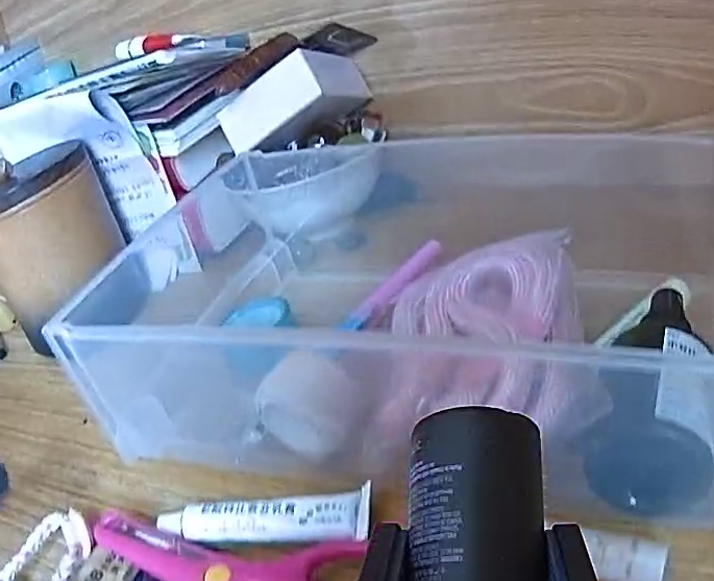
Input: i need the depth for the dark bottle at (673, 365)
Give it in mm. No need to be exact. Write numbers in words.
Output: One hundred forty-one millimetres
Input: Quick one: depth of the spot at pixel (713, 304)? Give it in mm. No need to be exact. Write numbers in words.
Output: Two hundred fifty-eight millimetres
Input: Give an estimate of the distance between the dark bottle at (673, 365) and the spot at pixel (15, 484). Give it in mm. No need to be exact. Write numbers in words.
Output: Three hundred five millimetres
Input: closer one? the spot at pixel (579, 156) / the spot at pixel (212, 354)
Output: The spot at pixel (212, 354)
